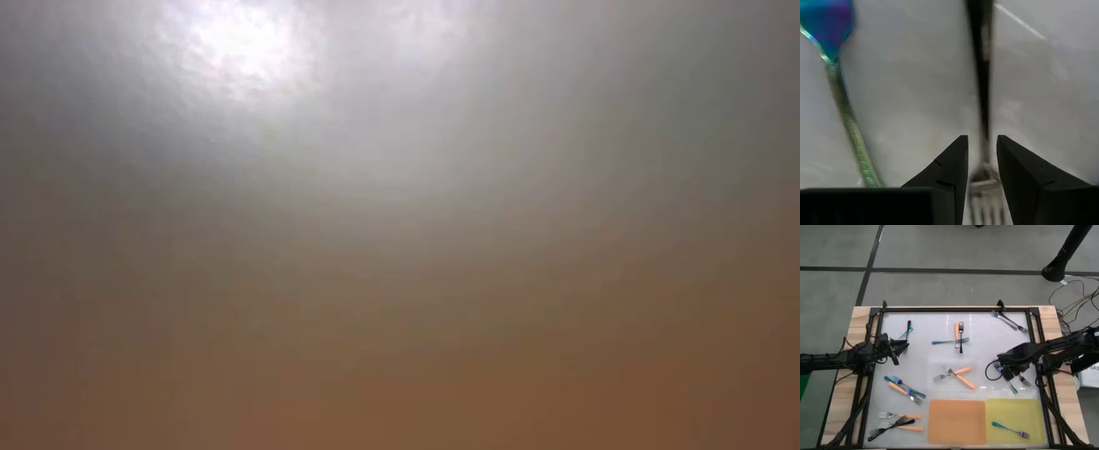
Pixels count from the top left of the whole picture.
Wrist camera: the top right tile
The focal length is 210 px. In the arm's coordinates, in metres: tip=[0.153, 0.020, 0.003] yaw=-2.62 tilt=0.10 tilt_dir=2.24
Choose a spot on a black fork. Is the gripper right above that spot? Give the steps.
Black fork: at (981, 81)
Going straight down, the gripper lands at: (984, 127)
Error right in the picture: about -0.002 m
Error up in the picture: about 0.030 m
Picture right, in the arm's axes = (cos(yaw), sin(yaw)) = (cos(-2.62), sin(-2.62)) = (-0.867, -0.498)
Picture up, in the arm's axes = (-sin(yaw), cos(yaw)) = (0.498, -0.867)
Move = error right * picture right + error up * picture up = -0.002 * (-0.867, -0.498) + 0.030 * (0.498, -0.867) = (0.017, -0.025) m
Target = tip + move = (0.153, 0.020) + (0.017, -0.025) = (0.170, -0.005) m
Distance to move = sqrt(0.017^2 + (-0.025)^2) = 0.030 m
Lined up (within 0.02 m)? 0.030 >= 0.02, so no
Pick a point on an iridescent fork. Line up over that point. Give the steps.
Iridescent fork: at (835, 74)
Going straight down, the gripper lands at: (984, 127)
Error right in the picture: about -0.077 m
Error up in the picture: about 0.037 m
Picture right, in the arm's axes = (cos(yaw), sin(yaw)) = (cos(-2.62), sin(-2.62)) = (-0.867, -0.498)
Picture up, in the arm's axes = (-sin(yaw), cos(yaw)) = (0.498, -0.867)
Move = error right * picture right + error up * picture up = -0.077 * (-0.867, -0.498) + 0.037 * (0.498, -0.867) = (0.085, 0.006) m
Target = tip + move = (0.153, 0.020) + (0.085, 0.006) = (0.238, 0.026) m
Distance to move = sqrt(0.085^2 + 0.006^2) = 0.085 m
Already lined up (within 0.02 m)? 0.085 >= 0.02, so no
